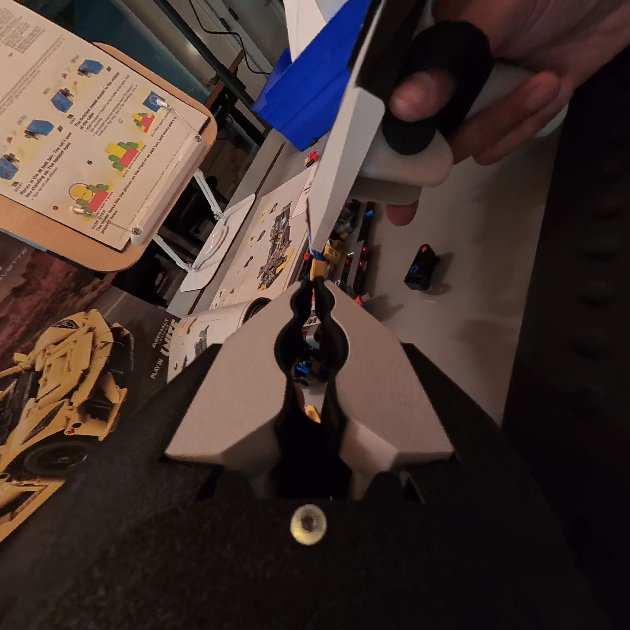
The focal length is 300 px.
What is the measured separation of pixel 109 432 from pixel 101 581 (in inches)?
16.84

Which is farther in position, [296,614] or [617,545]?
[617,545]

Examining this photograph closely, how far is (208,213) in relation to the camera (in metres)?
2.630

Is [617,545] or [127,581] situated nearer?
[127,581]

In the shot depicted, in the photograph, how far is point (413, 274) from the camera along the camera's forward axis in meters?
0.195

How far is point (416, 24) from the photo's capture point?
11.2 cm

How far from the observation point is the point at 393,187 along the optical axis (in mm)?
164

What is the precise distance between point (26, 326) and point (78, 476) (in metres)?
0.188

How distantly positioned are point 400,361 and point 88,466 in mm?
437

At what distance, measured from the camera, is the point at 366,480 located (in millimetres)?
72

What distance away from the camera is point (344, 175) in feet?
0.414

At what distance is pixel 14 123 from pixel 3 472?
0.468m

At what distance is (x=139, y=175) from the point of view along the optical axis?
46.9 cm

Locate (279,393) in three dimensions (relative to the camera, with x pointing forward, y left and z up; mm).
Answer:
(78, 9, -21)

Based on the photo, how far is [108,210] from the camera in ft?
1.470

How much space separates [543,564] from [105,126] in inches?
25.50

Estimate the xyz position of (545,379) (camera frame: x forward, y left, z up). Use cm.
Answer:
(11.6, -9.0, -2.5)

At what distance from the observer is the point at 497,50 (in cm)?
13.5

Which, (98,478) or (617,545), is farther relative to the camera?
(617,545)

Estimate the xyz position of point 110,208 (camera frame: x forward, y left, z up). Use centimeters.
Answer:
(44.9, 31.0, 16.1)

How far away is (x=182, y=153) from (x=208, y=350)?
0.523 m
